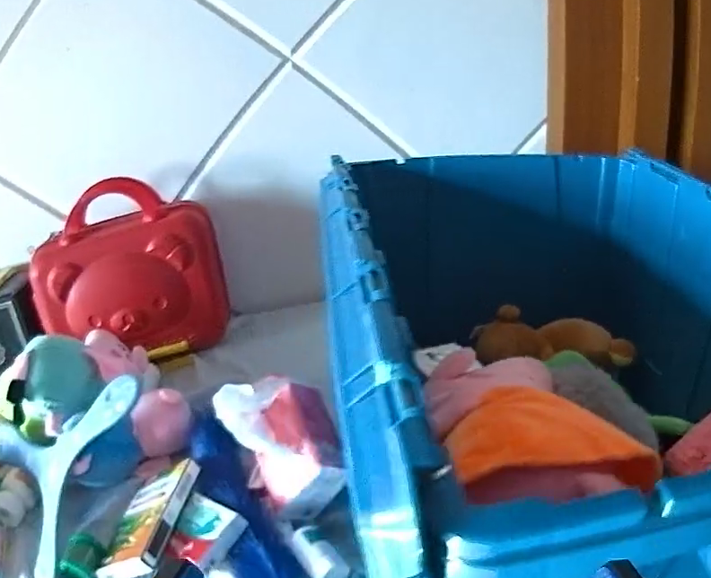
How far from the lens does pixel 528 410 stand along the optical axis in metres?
0.285

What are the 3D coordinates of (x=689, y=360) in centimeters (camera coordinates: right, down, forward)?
(37.1, 6.4, 53.5)

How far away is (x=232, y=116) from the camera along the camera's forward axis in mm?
880

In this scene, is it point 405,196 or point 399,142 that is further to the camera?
point 399,142

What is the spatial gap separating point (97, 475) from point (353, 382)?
18.78 inches

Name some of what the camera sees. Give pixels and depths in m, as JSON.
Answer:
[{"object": "carton", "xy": [151, 519], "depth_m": 0.483}, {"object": "red bear case", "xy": [133, 290], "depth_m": 0.768}, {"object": "bin", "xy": [679, 510], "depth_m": 0.152}]

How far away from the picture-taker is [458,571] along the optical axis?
15.1 centimetres

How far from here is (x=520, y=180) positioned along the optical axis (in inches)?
26.81

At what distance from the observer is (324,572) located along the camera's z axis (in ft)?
1.431

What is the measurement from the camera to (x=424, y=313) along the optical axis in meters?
0.733

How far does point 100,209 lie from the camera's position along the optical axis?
833 millimetres

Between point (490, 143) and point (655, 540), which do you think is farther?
point (490, 143)

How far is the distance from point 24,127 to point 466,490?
2.993ft

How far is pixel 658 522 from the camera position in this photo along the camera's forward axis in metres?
0.153

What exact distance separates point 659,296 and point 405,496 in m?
0.569

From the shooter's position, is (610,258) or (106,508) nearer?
(106,508)

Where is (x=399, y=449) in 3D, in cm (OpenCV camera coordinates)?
(1.4, 5.0, 16.8)

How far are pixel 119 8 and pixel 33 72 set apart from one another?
0.173m
